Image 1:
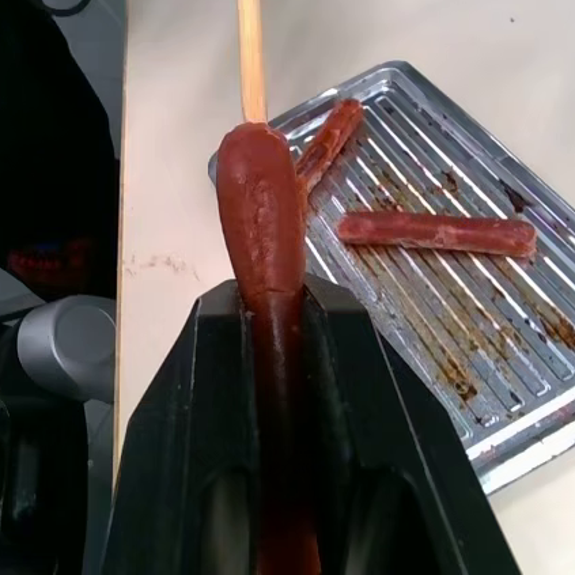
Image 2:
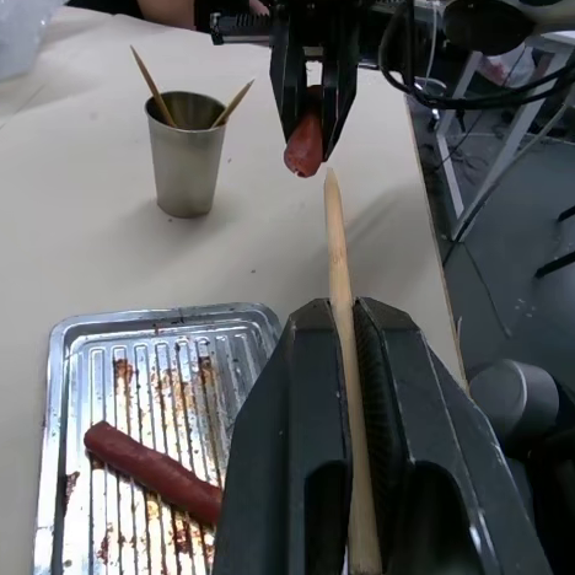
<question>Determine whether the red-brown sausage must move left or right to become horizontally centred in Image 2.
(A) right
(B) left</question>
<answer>A</answer>
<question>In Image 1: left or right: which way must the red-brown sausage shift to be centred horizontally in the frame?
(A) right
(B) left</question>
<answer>B</answer>
